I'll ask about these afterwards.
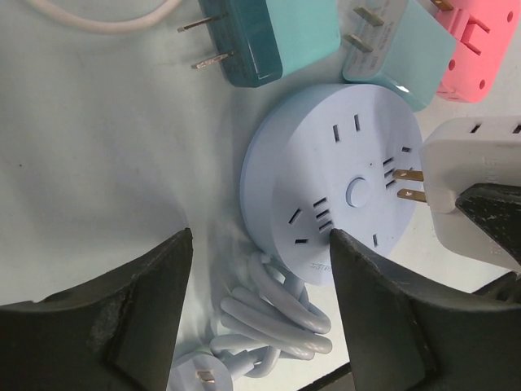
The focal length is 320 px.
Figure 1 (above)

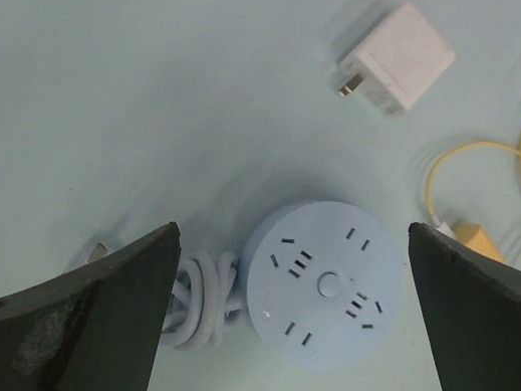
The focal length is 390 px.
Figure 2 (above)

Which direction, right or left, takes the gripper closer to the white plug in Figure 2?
Right
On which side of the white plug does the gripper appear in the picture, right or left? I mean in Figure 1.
Left
